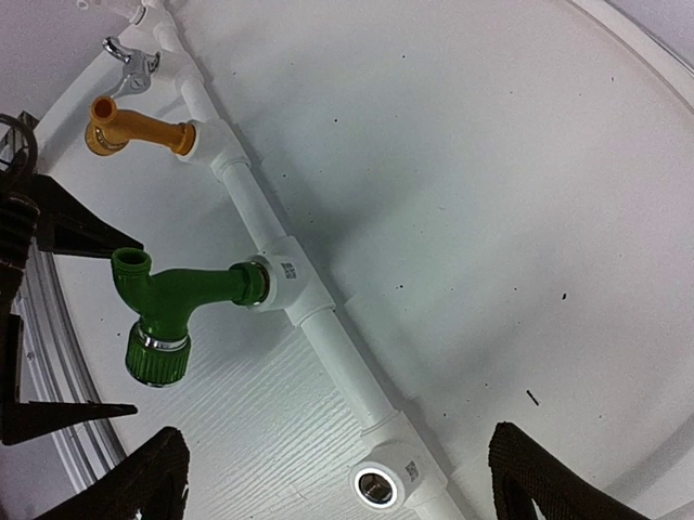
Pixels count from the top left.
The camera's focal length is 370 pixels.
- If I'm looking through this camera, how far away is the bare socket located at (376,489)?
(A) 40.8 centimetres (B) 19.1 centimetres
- B
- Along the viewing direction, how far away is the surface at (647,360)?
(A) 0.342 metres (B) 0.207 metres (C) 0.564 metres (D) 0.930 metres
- B
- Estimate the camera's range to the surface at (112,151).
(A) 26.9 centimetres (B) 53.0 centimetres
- A
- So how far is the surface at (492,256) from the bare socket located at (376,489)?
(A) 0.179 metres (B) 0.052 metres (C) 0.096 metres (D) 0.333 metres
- A
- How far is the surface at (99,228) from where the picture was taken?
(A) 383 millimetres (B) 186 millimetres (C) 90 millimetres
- B
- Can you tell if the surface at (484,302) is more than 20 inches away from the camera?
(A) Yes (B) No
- B
